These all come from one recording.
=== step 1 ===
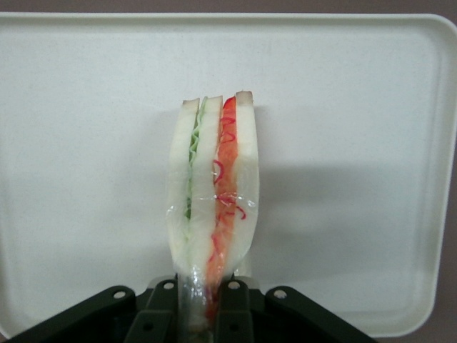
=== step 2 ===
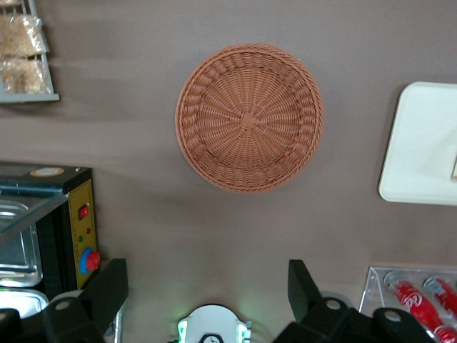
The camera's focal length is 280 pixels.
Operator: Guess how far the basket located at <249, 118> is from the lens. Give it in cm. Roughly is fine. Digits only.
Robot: 59
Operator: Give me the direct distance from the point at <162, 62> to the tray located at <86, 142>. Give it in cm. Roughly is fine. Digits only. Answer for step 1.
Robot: 9
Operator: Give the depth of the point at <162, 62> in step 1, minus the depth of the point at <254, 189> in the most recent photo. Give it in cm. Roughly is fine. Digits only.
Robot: -39
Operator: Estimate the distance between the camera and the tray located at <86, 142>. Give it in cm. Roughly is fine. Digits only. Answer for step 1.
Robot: 22
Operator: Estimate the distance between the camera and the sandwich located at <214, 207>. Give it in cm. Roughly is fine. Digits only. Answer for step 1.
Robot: 13
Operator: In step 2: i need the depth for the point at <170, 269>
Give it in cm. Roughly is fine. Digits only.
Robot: 71
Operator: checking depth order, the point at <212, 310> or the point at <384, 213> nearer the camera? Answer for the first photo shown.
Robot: point at <212, 310>
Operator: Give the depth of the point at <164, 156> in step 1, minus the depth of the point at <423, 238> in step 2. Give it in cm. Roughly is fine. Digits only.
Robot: -46
